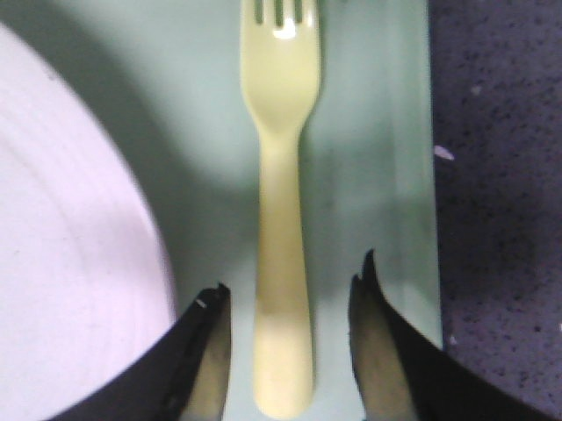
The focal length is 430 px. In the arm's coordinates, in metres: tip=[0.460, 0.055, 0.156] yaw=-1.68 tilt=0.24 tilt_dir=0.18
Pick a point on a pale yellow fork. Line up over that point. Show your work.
Pale yellow fork: at (279, 56)
Where the gripper would land: (294, 285)
Offset right in the image ≈ -0.003 m
Offset up in the image ≈ 0.074 m
Image right, in the arm's axes = (cos(yaw), sin(yaw)) = (cos(-1.68), sin(-1.68)) = (-0.109, -0.994)
Image up, in the arm's axes = (-sin(yaw), cos(yaw)) = (0.994, -0.109)
Move = offset right × image right + offset up × image up = -0.003 × (-0.109, -0.994) + 0.074 × (0.994, -0.109) = (0.074, -0.005) m
Goal = tip + move = (0.460, 0.055) + (0.074, -0.005) = (0.534, 0.050) m
Distance to move = √(0.074² + (-0.005)²) = 0.074 m
Lined up before moving (within 0.02 m)? 0.074 ≥ 0.02, so no
